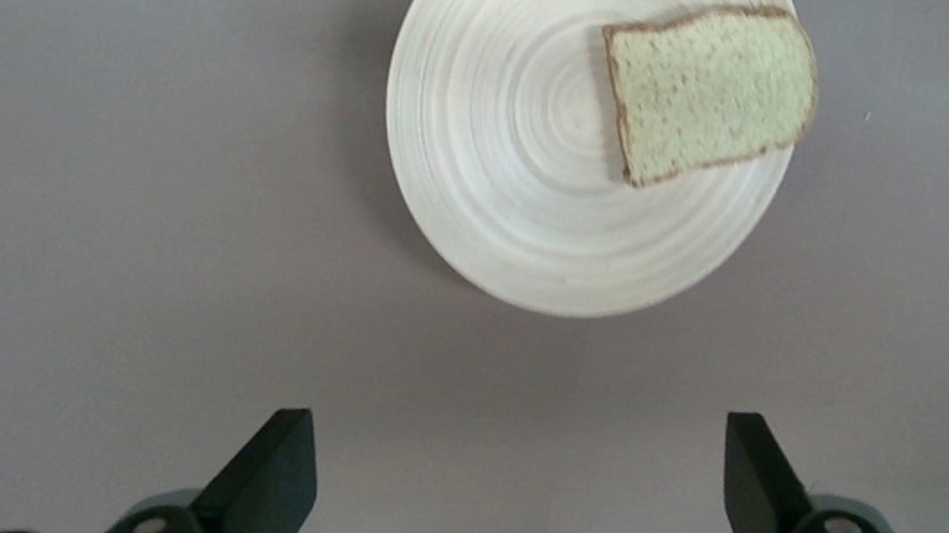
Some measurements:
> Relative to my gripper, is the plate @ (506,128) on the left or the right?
left
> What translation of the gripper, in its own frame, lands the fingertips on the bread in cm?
right by 11, then up by 10, then forward by 34
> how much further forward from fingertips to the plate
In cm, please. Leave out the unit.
33
